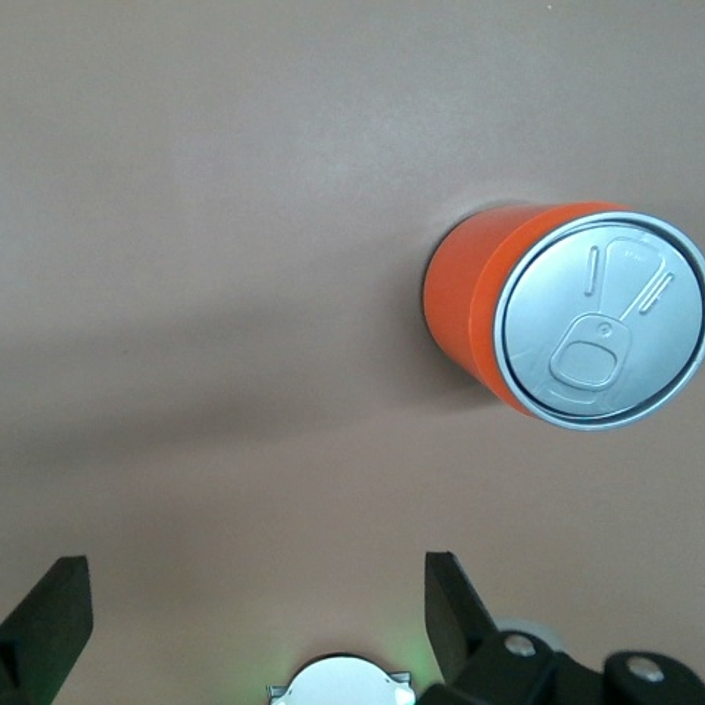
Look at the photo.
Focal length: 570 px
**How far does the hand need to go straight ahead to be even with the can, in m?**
0.260 m

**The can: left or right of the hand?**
right

